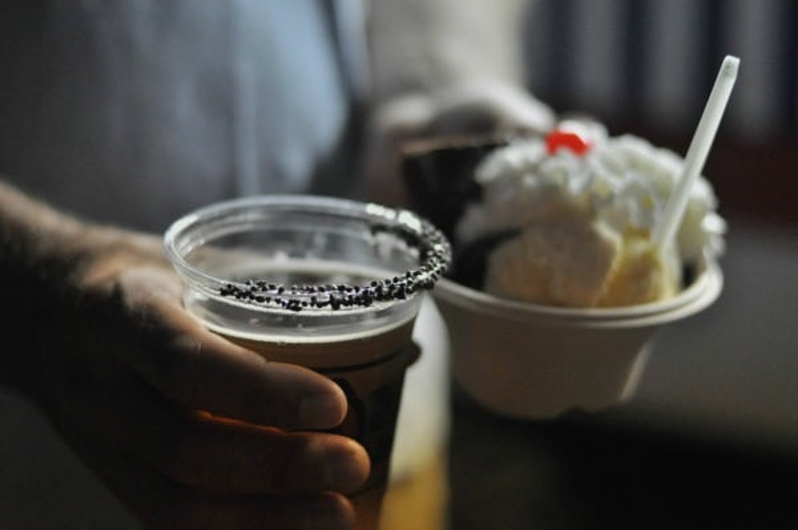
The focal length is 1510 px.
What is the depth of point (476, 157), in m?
0.618
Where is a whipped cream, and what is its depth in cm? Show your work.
Pixel: (591, 190)
Edge pixels: (476, 179), (716, 201)
Span in pixels = sqrt((716 - 476)^2 + (201 - 179)^2) = 241 px
True span ≈ 9.3 cm
Distance from the camera = focal length * true span / span in pixels = 1510 * 9.3 / 241 = 58.3 cm
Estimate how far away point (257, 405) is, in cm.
48.0
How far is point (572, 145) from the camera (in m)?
0.590
